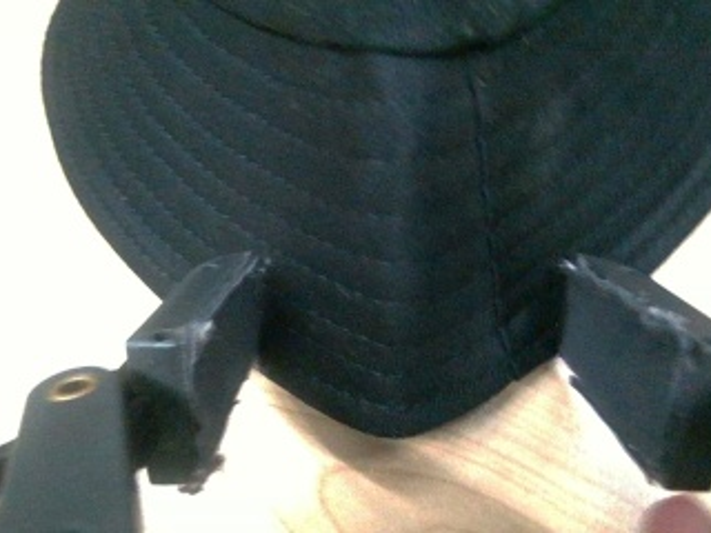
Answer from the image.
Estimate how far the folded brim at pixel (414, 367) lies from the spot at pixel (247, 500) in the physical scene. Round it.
about 5 cm
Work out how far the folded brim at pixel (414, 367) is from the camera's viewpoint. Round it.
about 9 cm
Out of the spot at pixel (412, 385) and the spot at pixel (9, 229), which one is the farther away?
the spot at pixel (9, 229)
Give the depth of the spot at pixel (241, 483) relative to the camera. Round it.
about 10 cm
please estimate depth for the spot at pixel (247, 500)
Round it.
about 10 cm
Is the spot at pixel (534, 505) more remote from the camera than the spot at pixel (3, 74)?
no
